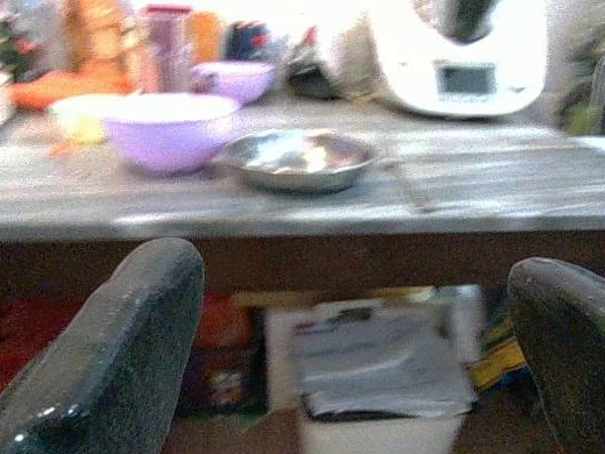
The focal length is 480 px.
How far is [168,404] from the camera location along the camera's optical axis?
0.081 m

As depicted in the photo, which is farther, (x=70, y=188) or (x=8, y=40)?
(x=8, y=40)

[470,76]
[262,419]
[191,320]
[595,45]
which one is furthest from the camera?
[262,419]

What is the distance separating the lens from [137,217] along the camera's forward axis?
15.81 inches

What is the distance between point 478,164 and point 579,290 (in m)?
0.515

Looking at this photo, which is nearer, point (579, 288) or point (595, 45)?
point (579, 288)

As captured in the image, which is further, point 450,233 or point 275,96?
point 275,96

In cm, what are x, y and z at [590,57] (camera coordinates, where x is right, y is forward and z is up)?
(57.7, 91.9, 33.9)

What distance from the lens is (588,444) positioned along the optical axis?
0.232 feet

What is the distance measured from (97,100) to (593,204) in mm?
604

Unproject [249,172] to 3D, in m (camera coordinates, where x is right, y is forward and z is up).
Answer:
(-0.049, 0.447, 0.050)

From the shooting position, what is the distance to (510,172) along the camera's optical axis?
534 millimetres

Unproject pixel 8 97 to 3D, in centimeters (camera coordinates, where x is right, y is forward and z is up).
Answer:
(-40.7, 67.9, 18.0)

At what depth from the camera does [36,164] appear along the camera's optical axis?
1.721 ft

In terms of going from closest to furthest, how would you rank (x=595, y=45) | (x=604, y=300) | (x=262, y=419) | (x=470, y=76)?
(x=604, y=300) < (x=470, y=76) < (x=595, y=45) < (x=262, y=419)

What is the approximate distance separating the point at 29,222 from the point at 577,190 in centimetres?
52.2

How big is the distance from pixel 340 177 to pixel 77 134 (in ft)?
1.133

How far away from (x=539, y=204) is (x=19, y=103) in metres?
0.746

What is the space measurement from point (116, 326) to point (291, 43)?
96.9 centimetres

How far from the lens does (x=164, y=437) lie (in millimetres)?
82

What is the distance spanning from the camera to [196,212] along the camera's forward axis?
0.413m

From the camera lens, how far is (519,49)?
0.802 meters

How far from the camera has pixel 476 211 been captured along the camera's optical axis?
1.406 feet
